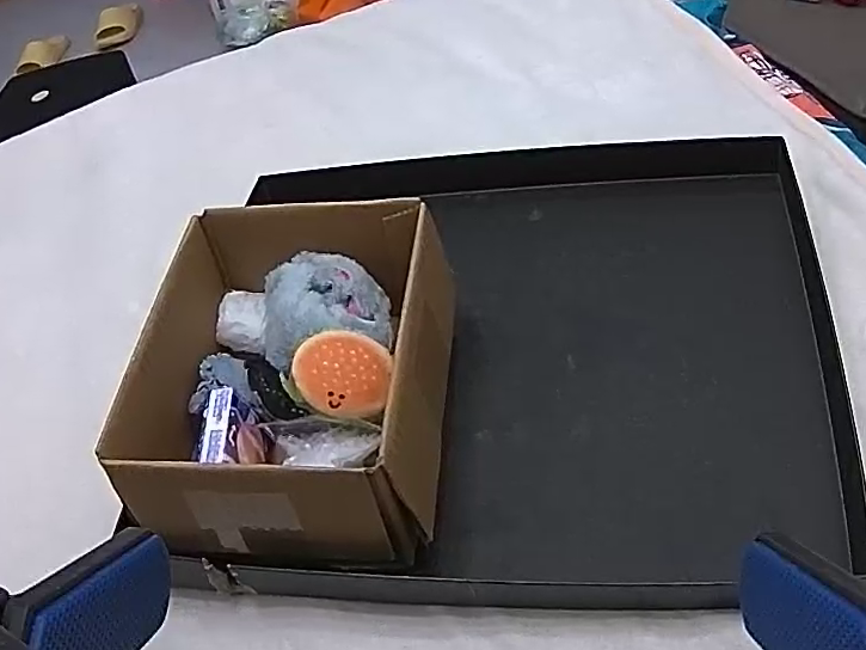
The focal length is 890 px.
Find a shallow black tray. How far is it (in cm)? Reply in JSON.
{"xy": [644, 372], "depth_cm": 52.1}
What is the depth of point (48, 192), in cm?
79.3
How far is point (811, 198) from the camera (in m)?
0.590
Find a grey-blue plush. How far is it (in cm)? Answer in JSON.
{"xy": [327, 300], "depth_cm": 50.8}
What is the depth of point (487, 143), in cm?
71.3
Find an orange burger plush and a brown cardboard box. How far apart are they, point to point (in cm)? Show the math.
Orange burger plush: at (339, 374), depth ≈ 46.1 cm
Brown cardboard box: at (423, 360), depth ≈ 47.4 cm
Offset across the image ≈ 4.4 cm
Depth offset = 47.4 - 46.1 = 1.3 cm
Distance = sqrt(offset across the image^2 + depth offset^2) = sqrt(4.4^2 + 1.3^2) = 4.6 cm
